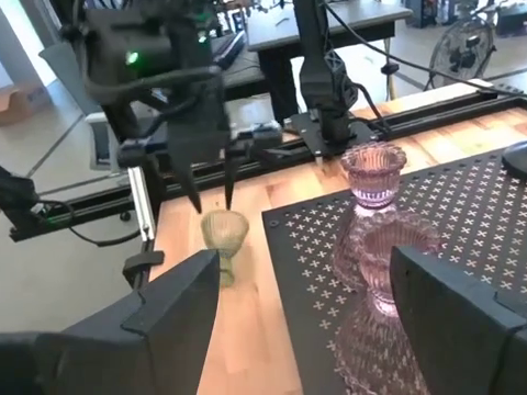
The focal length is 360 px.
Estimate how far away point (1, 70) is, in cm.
465.4
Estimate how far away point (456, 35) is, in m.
2.478
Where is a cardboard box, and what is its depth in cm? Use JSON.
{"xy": [12, 103], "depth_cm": 442.5}
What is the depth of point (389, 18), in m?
0.954
